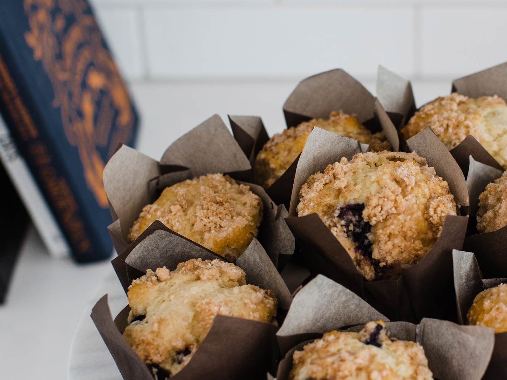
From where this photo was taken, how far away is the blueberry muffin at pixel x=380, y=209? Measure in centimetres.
58.2 centimetres

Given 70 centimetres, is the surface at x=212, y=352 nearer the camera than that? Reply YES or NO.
YES

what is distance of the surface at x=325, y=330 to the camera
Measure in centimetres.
56.6 centimetres

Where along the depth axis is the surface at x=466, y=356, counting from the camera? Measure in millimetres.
537 millimetres

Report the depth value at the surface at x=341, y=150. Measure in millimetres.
621 millimetres

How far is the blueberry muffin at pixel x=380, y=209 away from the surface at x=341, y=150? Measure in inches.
2.1 inches

